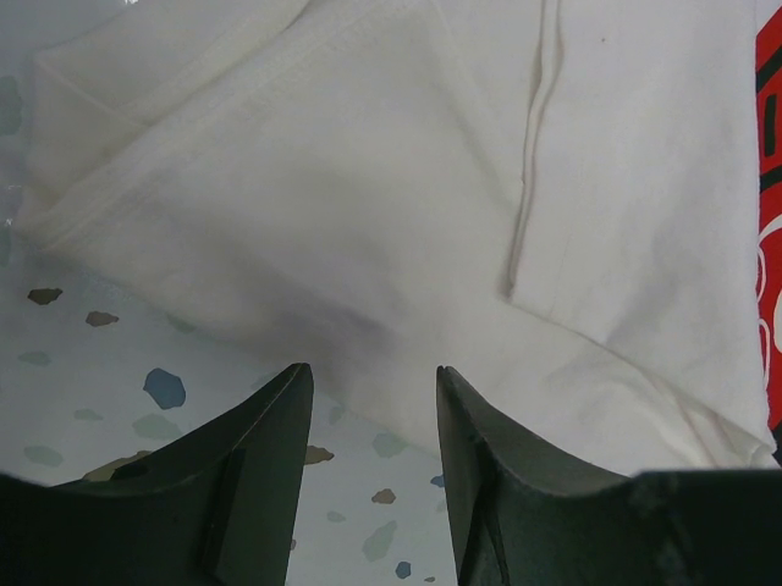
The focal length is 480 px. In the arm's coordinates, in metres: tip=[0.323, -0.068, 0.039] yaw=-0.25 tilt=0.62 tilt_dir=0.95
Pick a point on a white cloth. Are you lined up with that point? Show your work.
White cloth: at (308, 192)
Where the gripper would land, going straight down: (355, 343)
Error right in the image ≈ -0.015 m
Error up in the image ≈ 0.055 m
Image right, in the arm's axes = (cos(yaw), sin(yaw)) = (cos(-0.25), sin(-0.25)) = (0.969, -0.247)
Image up, in the arm's axes = (-sin(yaw), cos(yaw)) = (0.247, 0.969)
Move = error right × image right + error up × image up = -0.015 × (0.969, -0.247) + 0.055 × (0.247, 0.969) = (-0.001, 0.057) m
Goal = tip + move = (0.323, -0.068) + (-0.001, 0.057) = (0.322, -0.011) m
Distance to move = √((-0.001)² + 0.057²) = 0.057 m
Lined up (within 0.02 m)? 0.057 ≥ 0.02, so no
